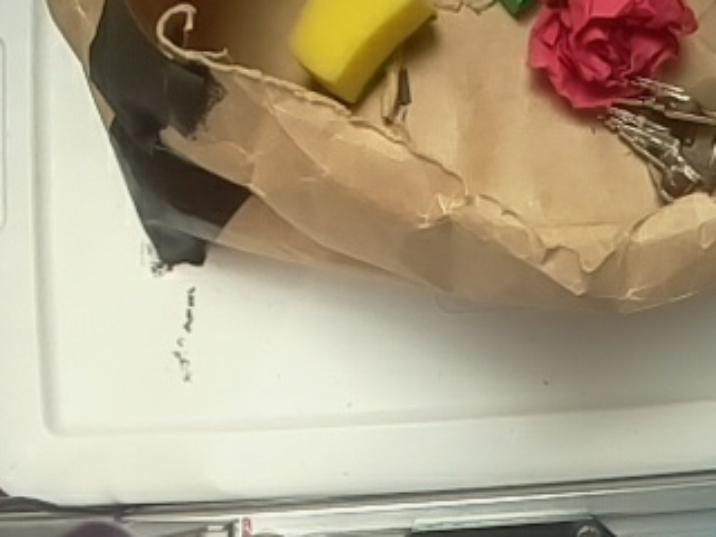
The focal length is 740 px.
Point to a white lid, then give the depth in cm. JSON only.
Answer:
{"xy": [470, 377], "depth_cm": 28.2}

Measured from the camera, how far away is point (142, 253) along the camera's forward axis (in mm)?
298

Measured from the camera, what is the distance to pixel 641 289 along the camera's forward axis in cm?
16.8

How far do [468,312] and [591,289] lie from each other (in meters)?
0.12

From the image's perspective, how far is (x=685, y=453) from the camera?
10.65 inches

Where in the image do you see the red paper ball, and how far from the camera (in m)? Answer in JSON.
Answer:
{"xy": [607, 25], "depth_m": 0.253}

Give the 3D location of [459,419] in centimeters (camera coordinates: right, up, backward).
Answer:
(3.9, -5.8, -28.0)

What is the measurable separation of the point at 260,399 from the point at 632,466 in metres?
0.15

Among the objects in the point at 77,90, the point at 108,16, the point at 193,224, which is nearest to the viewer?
the point at 108,16

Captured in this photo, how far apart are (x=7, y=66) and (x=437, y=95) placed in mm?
176

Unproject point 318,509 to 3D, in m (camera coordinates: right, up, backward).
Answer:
(-0.016, -0.092, -0.282)

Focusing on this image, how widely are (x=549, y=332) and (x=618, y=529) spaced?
80mm

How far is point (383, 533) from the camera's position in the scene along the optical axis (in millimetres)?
279

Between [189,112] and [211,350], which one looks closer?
[189,112]

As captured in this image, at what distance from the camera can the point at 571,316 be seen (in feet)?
0.92

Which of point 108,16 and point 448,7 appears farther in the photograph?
point 448,7

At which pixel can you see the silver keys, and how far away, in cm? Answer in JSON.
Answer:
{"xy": [674, 133], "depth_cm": 27.9}

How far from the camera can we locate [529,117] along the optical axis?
0.29 metres

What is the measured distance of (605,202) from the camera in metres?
0.28

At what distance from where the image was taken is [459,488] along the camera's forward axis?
279 millimetres
